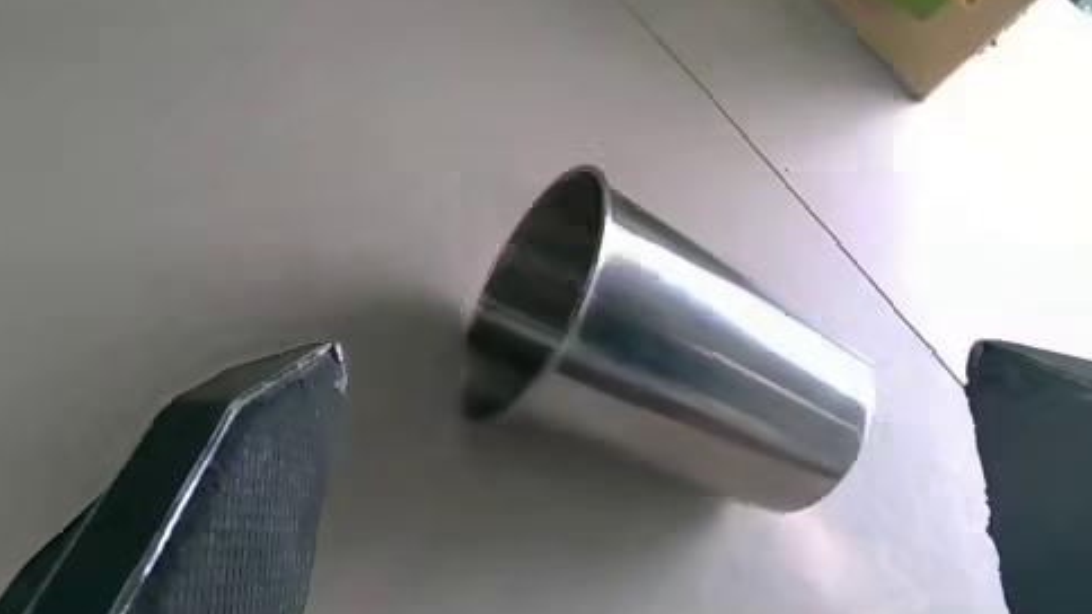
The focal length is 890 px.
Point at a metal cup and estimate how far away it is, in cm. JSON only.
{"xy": [664, 348], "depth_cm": 17.0}
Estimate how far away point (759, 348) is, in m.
0.18
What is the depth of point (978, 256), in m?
0.33
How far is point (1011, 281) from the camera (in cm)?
33.4
